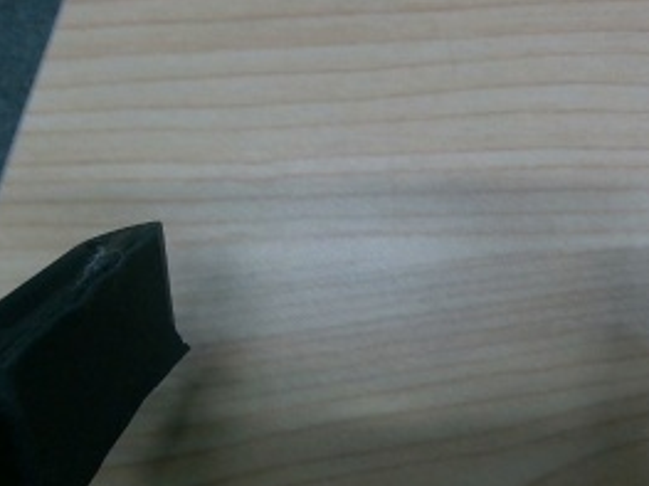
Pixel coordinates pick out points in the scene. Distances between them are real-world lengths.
- How far apart, point to point, are the point at (546, 131) and the point at (57, 171)? Round it.
- 11 cm
- For this image, determine the depth of the point at (319, 391). Round it.
- 10 cm
- Depth comparison between the point at (57, 171) and the point at (482, 386): which is farther?
- the point at (57, 171)
- What distance separates the point at (615, 474) from the camera? Round it.
- 9 cm
- I'm trying to tell which is farther from the camera, the point at (430, 413) or the point at (546, 131).
- the point at (546, 131)
